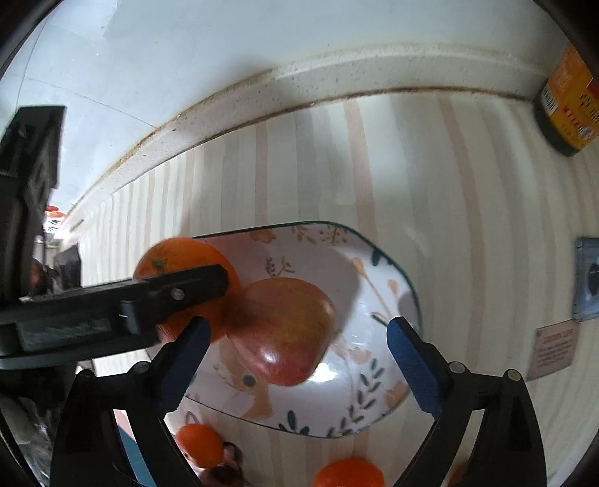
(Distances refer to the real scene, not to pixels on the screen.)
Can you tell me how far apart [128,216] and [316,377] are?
0.34m

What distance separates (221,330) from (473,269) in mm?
173

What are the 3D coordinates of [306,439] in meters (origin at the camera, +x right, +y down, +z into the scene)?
(0.007, 0.175, 0.167)

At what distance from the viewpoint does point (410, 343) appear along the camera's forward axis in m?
0.09

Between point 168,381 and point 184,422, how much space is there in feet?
0.90

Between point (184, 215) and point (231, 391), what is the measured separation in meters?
0.18

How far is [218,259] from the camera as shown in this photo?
0.469ft

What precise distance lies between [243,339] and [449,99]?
23.9 cm

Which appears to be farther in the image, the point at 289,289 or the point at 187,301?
the point at 289,289

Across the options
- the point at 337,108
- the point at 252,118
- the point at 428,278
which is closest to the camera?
the point at 428,278

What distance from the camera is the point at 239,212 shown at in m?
0.20

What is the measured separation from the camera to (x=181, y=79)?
0.448 feet

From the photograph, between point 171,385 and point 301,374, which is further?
point 301,374

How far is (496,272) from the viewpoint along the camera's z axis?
12.1cm

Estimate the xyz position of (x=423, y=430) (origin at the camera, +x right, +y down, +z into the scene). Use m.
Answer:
(0.104, 0.148, 0.130)

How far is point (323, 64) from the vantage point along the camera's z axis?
0.435 feet

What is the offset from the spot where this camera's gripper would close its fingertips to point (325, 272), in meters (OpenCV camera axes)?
(0.017, -0.024, 0.029)

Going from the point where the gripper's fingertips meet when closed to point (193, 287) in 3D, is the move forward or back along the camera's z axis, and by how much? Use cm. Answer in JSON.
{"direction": "back", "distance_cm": 2.8}

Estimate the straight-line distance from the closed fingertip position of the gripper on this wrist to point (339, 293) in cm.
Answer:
3.9

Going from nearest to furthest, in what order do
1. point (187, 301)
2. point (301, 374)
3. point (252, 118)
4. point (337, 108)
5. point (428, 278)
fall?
point (187, 301)
point (301, 374)
point (428, 278)
point (337, 108)
point (252, 118)

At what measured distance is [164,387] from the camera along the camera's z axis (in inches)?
2.43

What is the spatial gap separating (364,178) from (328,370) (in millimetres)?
145

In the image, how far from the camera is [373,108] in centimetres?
15.7

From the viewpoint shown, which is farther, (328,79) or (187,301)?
(328,79)

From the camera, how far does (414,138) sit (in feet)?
0.48

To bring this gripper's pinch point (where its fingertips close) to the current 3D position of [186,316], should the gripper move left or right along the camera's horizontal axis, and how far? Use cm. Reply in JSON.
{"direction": "left", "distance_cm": 5.9}

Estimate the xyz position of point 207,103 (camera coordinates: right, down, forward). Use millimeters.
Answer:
(-84, -139, 170)
